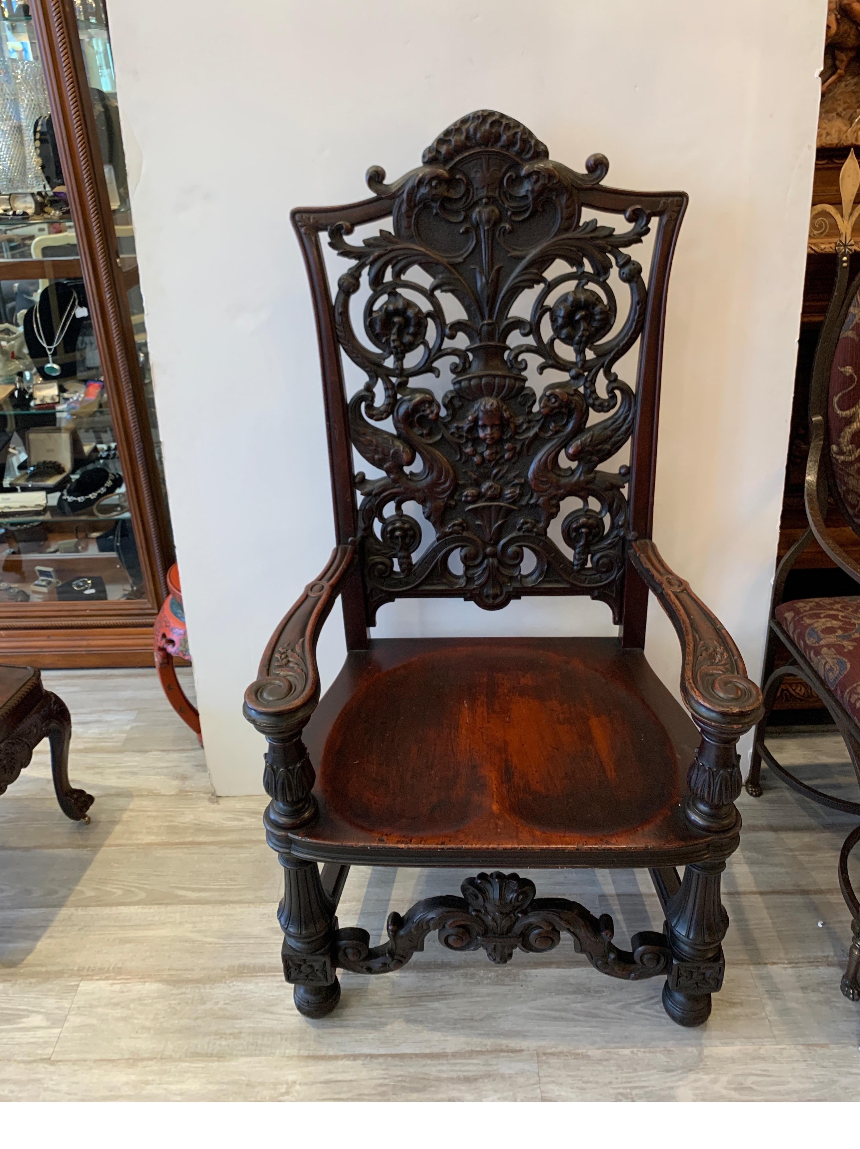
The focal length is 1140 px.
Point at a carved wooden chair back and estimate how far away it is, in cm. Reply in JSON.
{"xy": [476, 368], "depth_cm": 168.3}
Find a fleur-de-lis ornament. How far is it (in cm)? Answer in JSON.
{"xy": [845, 214], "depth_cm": 180.3}
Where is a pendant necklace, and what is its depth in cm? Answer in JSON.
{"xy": [57, 332], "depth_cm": 249.1}
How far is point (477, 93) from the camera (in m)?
1.691
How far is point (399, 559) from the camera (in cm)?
178.1
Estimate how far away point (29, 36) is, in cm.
220.4
